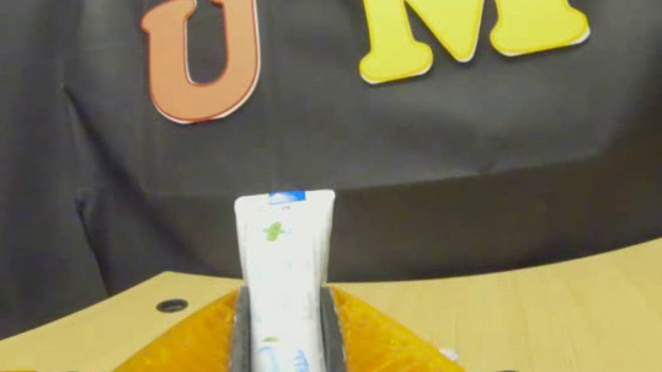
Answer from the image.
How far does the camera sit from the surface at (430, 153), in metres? 0.562
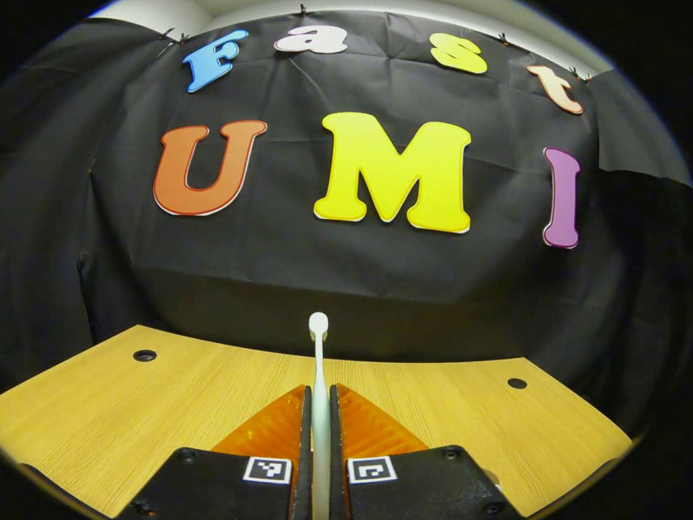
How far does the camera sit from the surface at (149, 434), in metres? 0.188
